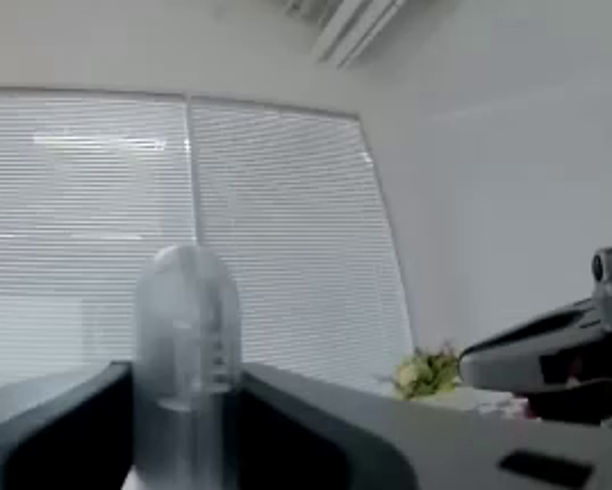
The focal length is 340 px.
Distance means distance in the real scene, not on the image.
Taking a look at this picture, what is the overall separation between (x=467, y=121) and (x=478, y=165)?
0.780ft

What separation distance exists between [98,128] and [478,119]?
185.2 centimetres

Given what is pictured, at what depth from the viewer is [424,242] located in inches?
78.08

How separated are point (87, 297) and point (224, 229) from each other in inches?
24.26

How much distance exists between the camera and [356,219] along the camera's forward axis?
178.7cm

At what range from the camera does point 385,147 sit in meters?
2.050

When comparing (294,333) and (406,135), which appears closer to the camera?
(294,333)

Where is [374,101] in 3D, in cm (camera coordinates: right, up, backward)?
(46.3, 87.1, -214.0)

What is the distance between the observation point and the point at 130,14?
1424mm

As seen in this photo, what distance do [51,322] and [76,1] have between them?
5.557ft

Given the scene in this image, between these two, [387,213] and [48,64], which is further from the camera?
[387,213]

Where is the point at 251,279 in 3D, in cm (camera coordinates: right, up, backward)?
(-21.6, -14.2, -141.6)

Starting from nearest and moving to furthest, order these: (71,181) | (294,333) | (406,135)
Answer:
(71,181), (294,333), (406,135)

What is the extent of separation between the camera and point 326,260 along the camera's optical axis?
1.631 meters

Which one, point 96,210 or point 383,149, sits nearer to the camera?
point 96,210

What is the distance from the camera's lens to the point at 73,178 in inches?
43.61

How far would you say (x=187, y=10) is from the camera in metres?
1.624

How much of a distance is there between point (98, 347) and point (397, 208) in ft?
5.239

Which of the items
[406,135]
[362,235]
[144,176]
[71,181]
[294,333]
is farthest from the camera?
[406,135]

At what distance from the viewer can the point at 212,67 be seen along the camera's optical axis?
5.237 feet

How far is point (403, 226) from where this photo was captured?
193.2cm

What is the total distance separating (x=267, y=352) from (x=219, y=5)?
1869mm

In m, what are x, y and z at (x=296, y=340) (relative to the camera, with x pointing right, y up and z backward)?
(-0.026, -0.393, -1.456)
